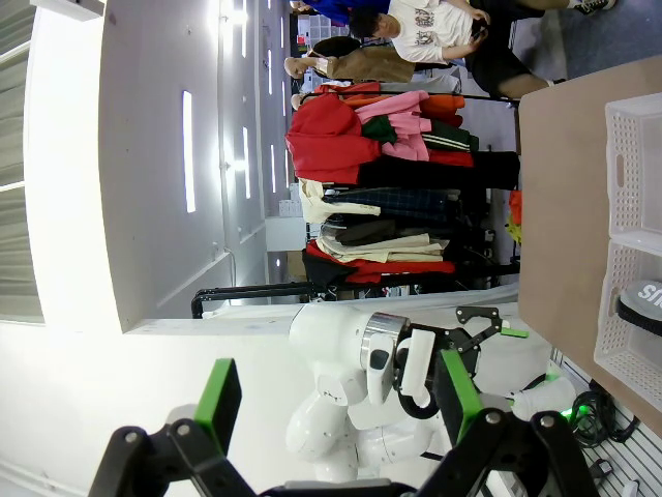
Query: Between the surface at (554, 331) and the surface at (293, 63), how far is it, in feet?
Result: Best guess: 9.0 ft.
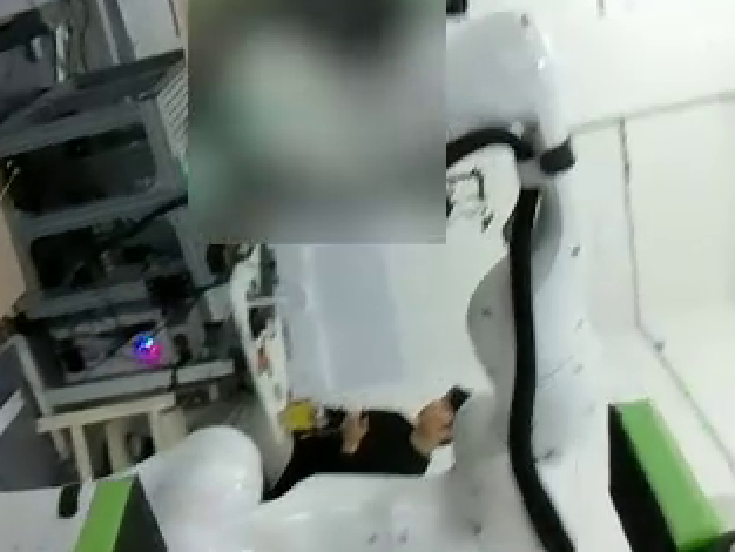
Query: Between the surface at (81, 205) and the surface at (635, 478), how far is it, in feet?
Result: Best guess: 8.5 ft.
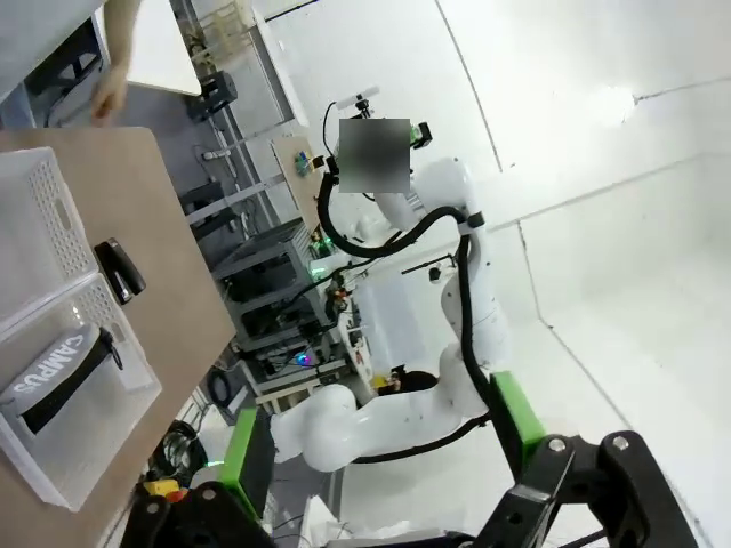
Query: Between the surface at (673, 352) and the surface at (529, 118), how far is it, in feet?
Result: Best guess: 9.1 ft.
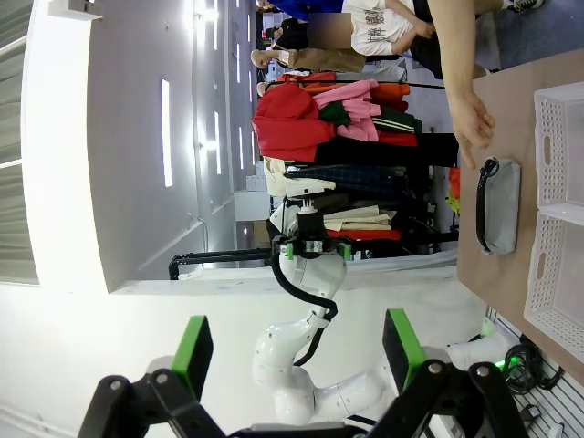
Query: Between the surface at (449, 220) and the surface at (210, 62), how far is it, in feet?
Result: Best guess: 12.2 ft.
